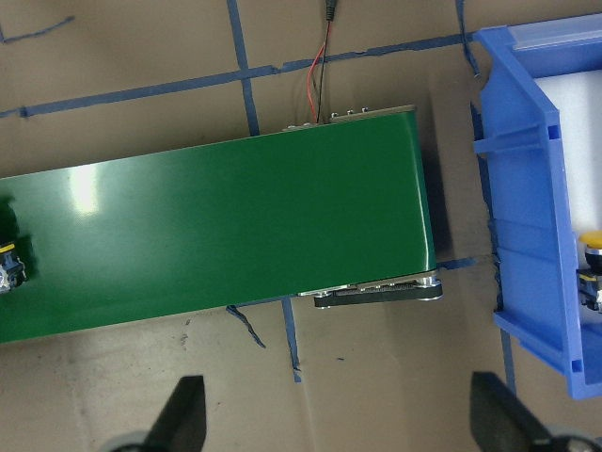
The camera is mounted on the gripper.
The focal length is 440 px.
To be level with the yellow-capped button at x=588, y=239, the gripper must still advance 11 inches.
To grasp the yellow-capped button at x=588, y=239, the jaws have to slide right.
